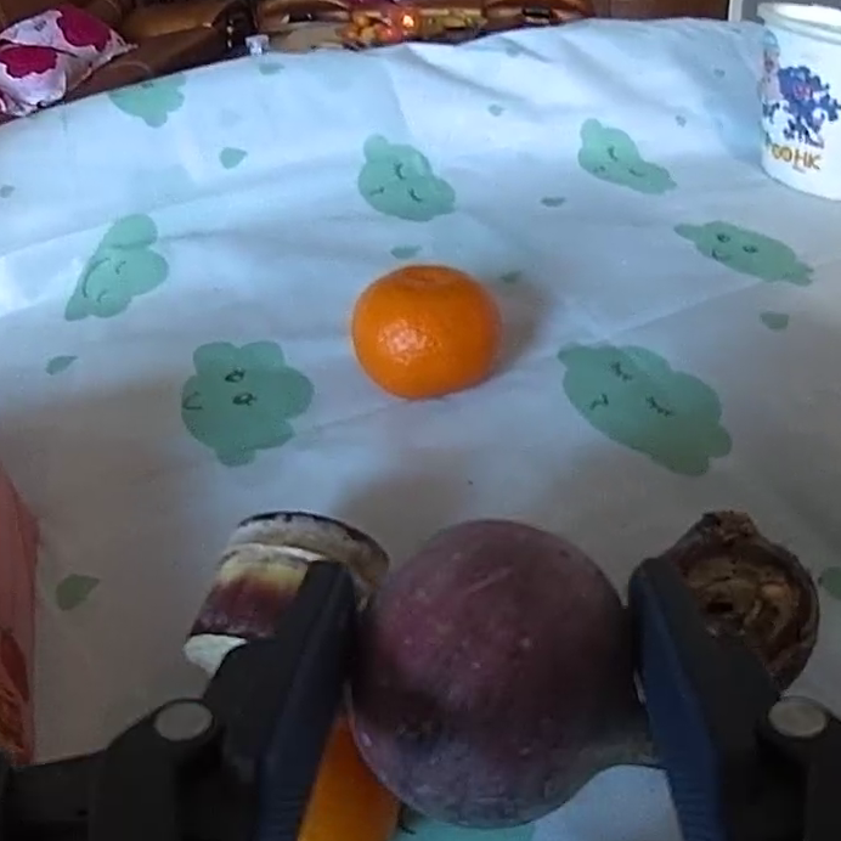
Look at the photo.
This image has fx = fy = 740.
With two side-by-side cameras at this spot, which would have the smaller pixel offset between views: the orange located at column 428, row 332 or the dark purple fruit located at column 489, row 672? the orange
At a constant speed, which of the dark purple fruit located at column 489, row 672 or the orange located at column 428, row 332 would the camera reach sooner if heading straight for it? the dark purple fruit
